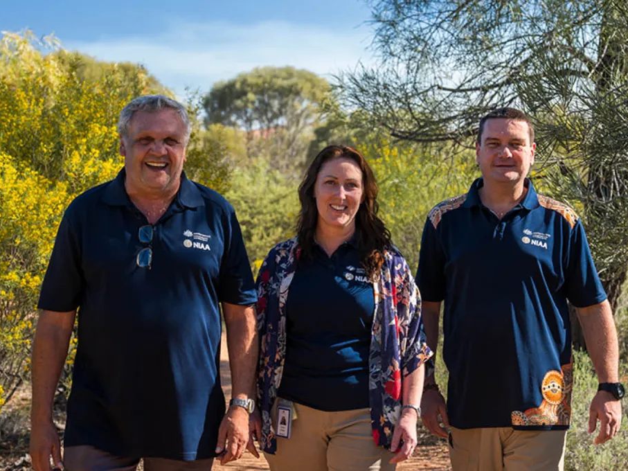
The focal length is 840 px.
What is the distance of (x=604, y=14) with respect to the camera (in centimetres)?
526

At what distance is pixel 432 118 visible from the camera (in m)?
7.50

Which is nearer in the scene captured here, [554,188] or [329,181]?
[329,181]

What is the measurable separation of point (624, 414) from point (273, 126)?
43693 mm

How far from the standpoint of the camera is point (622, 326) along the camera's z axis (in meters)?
8.57

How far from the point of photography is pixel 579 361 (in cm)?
714

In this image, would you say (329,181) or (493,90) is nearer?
(329,181)

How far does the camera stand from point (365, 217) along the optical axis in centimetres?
319

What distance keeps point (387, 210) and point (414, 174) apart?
56 cm

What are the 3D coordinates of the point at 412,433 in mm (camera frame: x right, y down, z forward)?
(346, 698, 2943)

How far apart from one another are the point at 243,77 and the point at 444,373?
43613mm

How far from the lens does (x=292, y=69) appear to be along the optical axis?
51112 millimetres

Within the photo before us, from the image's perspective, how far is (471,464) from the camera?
3.14m

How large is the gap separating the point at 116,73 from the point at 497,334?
258 inches

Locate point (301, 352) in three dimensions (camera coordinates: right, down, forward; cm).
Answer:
(-4, 42, 300)

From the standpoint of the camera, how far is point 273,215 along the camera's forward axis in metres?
17.6

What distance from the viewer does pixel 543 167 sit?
5212 millimetres

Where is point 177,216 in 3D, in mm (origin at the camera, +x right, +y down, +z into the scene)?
(-475, -66, 2939)

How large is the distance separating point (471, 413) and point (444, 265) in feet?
1.87

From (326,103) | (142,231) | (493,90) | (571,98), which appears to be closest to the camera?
(142,231)

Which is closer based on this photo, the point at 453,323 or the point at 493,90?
the point at 453,323

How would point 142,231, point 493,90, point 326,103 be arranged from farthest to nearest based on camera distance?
point 326,103, point 493,90, point 142,231

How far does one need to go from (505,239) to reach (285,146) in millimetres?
43333
